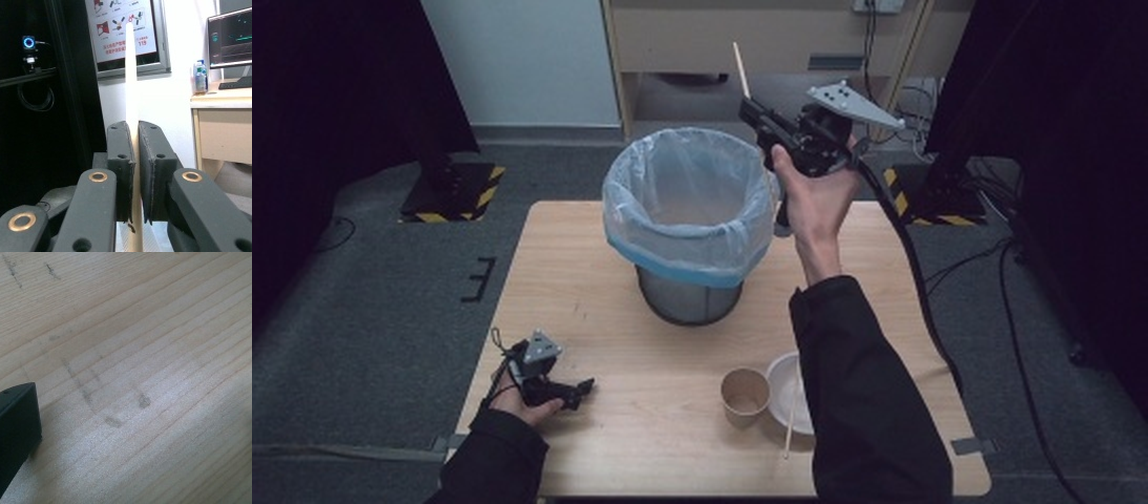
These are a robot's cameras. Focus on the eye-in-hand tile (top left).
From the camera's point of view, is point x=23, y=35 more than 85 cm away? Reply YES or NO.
YES
